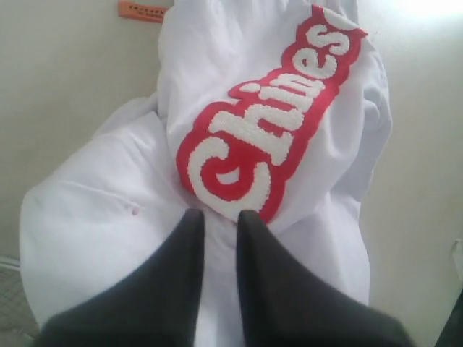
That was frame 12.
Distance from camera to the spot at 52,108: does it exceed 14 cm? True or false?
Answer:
True.
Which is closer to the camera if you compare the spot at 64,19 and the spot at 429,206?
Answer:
The spot at 64,19.
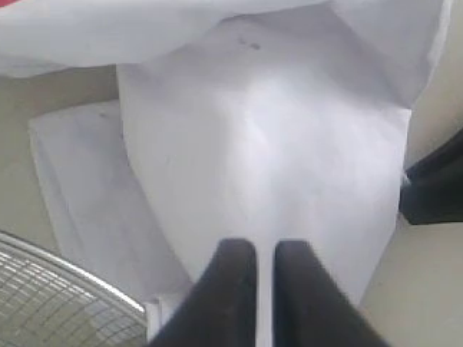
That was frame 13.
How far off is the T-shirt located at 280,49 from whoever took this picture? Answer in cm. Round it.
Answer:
About 36 cm.
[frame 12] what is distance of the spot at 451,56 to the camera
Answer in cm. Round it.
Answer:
About 48 cm.
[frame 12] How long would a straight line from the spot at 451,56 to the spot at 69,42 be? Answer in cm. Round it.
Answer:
About 47 cm.
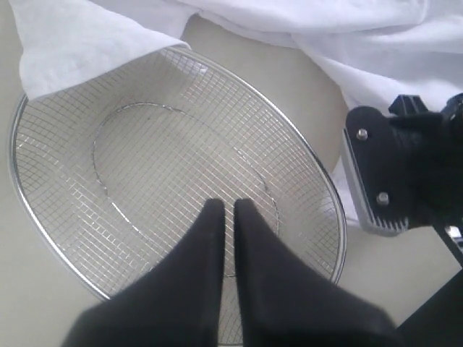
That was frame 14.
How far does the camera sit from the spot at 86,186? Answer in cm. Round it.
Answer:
About 35 cm.
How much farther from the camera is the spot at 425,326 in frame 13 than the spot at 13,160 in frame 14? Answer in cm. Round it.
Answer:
6 cm.
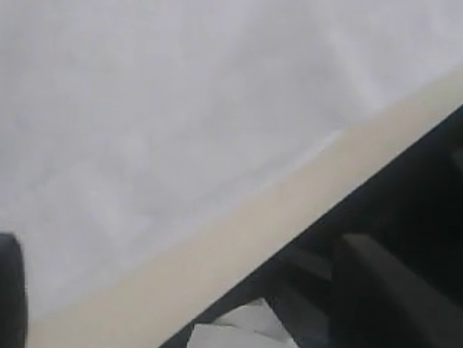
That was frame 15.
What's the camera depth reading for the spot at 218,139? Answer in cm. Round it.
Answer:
About 15 cm.
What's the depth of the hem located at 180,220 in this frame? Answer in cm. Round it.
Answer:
About 15 cm.
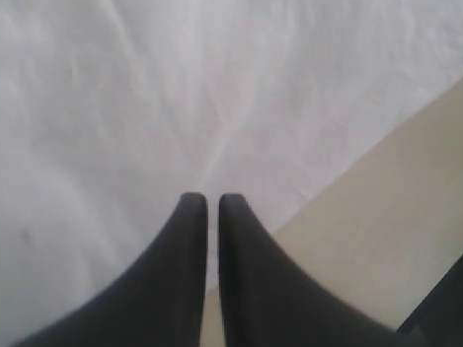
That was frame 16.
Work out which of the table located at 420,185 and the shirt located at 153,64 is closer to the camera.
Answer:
The shirt.
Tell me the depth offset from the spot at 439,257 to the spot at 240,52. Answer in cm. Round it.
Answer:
About -17 cm.
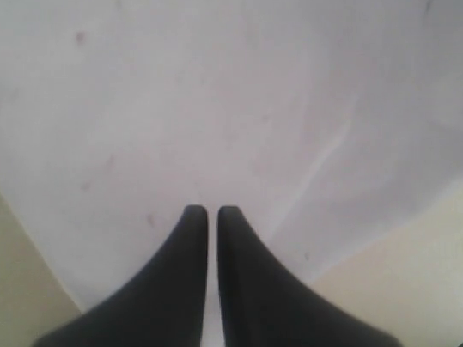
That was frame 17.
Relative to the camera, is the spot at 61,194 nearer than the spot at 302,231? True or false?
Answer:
True.
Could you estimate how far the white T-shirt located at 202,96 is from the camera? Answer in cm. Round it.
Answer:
About 18 cm.
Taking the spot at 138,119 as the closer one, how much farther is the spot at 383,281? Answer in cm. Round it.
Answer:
About 10 cm.
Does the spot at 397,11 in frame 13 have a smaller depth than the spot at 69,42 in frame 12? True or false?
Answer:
False.
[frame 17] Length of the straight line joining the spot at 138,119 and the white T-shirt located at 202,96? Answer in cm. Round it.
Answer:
About 3 cm.
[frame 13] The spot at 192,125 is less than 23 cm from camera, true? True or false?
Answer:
False.
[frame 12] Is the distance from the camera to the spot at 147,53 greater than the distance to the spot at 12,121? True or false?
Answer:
True.
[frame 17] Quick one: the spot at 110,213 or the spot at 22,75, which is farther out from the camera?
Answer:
The spot at 110,213.
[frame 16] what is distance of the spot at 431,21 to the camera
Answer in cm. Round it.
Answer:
About 29 cm.
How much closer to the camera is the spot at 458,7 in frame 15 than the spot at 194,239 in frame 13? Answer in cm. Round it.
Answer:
17 cm.
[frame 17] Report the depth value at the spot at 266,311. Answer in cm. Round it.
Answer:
About 7 cm.
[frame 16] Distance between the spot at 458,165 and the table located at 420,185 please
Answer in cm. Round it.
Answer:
About 4 cm.
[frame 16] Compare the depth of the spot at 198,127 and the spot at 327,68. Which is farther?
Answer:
The spot at 327,68.
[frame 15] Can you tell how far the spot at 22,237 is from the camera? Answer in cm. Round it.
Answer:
About 13 cm.
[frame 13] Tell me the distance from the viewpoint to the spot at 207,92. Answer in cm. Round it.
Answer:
About 33 cm.
